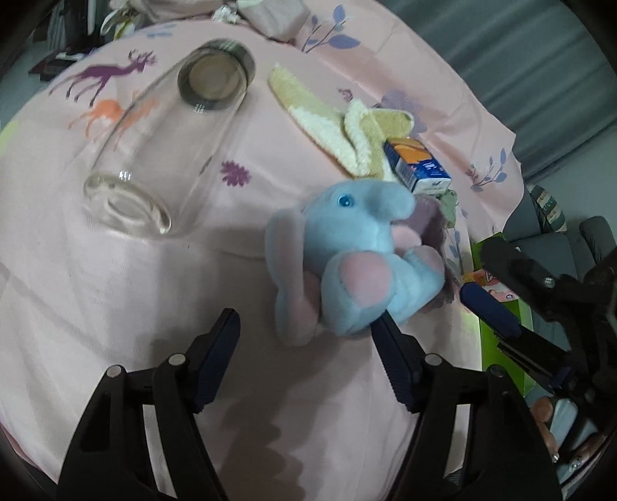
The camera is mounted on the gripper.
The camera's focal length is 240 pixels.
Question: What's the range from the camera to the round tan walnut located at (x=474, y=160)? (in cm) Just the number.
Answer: Not found

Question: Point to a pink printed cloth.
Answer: (x=116, y=278)

